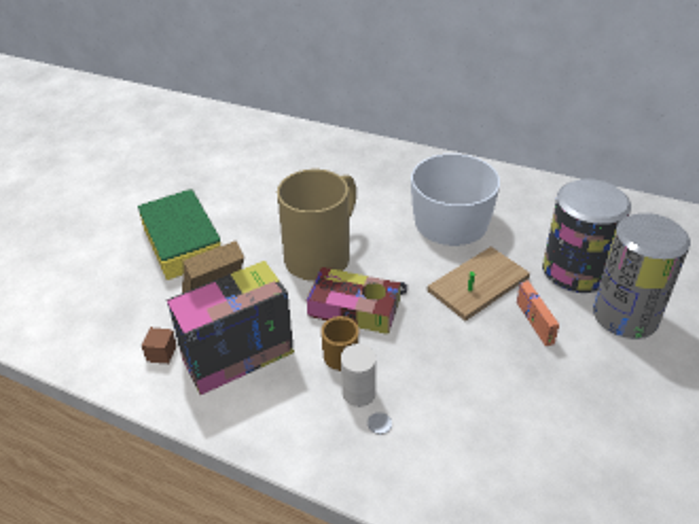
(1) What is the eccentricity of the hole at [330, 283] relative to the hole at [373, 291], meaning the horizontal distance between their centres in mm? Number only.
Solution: 49
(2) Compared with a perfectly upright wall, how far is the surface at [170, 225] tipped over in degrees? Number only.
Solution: 90
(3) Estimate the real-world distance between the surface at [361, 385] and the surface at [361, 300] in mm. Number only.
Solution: 116
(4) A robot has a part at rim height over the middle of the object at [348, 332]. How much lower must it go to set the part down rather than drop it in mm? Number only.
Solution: 38
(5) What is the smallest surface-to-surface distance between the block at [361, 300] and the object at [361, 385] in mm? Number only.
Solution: 65
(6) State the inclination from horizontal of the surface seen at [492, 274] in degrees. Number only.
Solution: 0
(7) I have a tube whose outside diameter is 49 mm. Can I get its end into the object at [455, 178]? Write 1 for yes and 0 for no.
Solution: 1
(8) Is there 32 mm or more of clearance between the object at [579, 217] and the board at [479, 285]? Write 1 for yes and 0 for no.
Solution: 0
